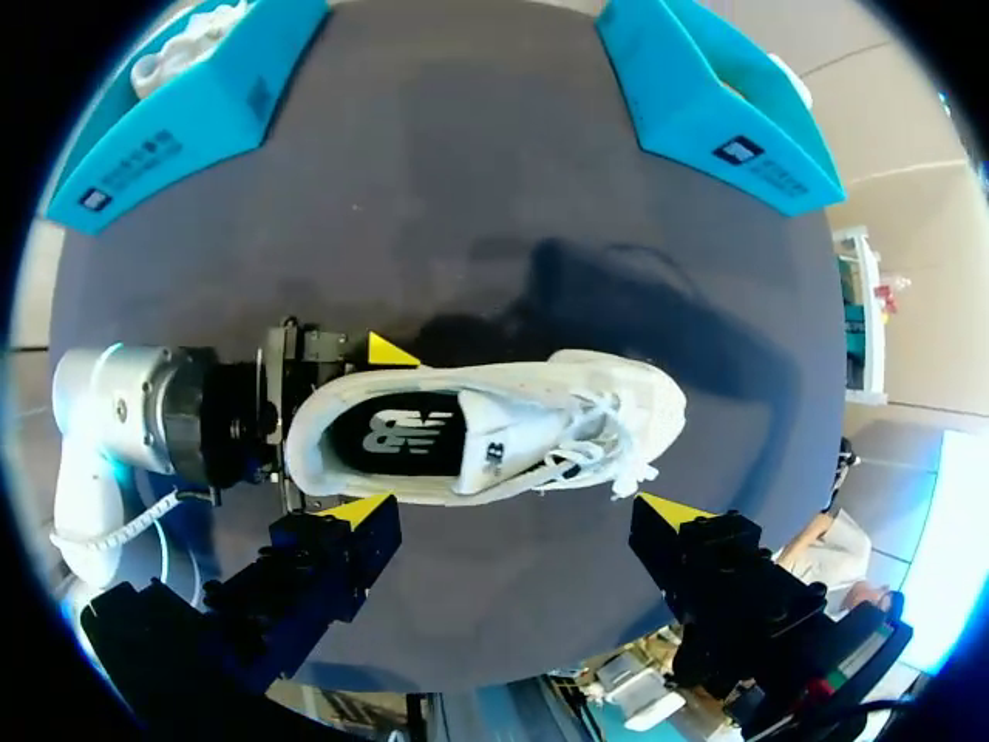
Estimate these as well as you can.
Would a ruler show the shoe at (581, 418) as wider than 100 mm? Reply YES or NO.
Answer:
NO.
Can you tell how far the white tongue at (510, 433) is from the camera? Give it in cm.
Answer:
Maybe 16.1 cm.
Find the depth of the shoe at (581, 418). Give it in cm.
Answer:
It's roughly 18.0 cm from the lens.
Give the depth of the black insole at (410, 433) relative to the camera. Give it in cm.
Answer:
20.6 cm or so.
